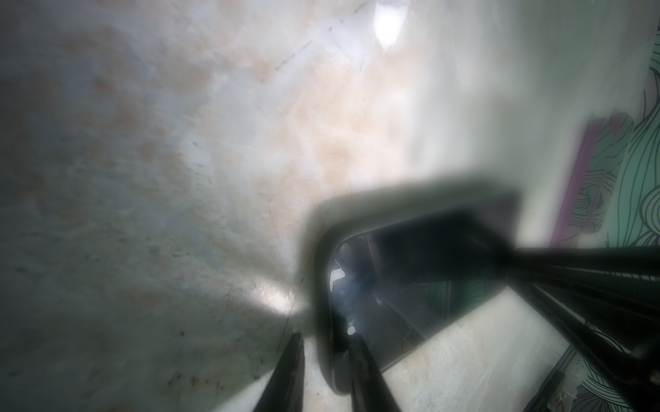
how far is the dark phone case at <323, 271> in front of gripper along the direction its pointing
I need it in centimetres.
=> 0.7 cm
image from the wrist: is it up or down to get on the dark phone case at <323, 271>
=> up
